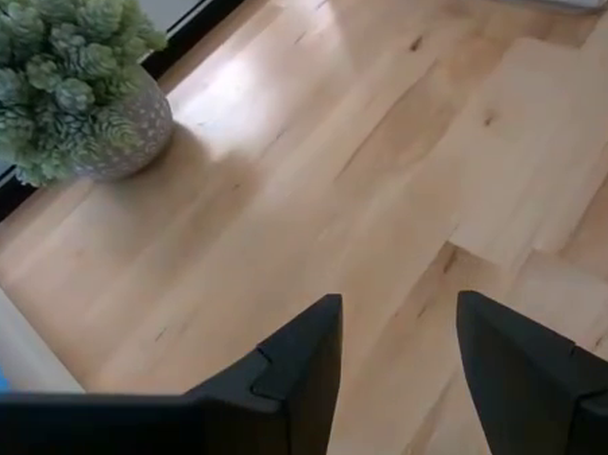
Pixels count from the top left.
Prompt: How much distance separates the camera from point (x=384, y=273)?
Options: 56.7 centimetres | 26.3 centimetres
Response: 26.3 centimetres

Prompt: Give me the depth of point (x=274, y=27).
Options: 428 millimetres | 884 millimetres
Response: 428 millimetres

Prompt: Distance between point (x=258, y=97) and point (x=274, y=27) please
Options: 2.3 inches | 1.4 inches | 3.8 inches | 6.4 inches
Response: 3.8 inches

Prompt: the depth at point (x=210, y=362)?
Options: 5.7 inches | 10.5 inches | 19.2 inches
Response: 10.5 inches

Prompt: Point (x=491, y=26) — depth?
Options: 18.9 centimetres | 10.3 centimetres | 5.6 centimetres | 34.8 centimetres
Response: 34.8 centimetres

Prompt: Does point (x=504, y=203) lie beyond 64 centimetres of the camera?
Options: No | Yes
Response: No

